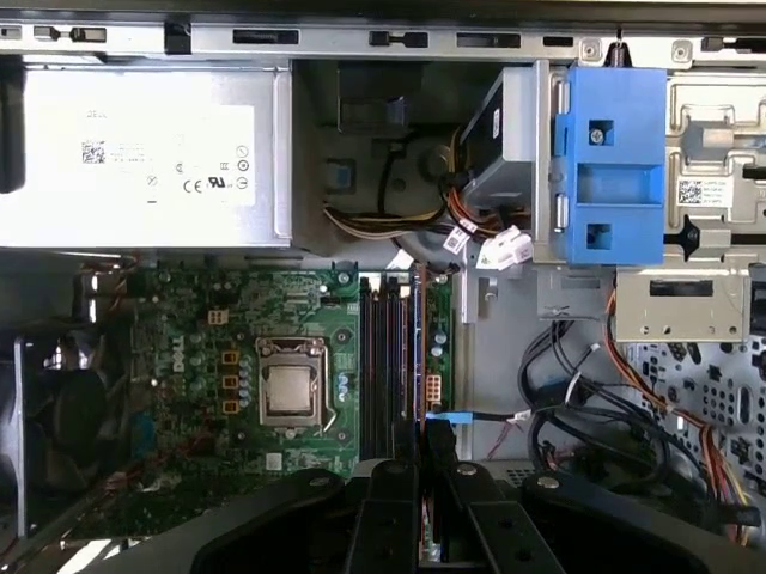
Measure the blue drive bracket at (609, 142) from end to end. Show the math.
Actual size ≈ 8.1 cm
Endpoints: (608, 263), (610, 68)
Size in the image = √((610 - 608)² + (263 - 68)²) = 195 px
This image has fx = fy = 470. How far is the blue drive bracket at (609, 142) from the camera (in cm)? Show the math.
Depth = focal length × actual size / size in the image = 470 × 8.1 / 195 = 19.5 cm
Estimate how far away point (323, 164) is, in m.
0.344
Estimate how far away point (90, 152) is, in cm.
20.3
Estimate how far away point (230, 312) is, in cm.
35.0
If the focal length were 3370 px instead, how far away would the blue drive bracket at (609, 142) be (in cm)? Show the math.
Depth = focal length × actual size / size in the image = 3370 × 8.1 / 195 = 140.0 cm
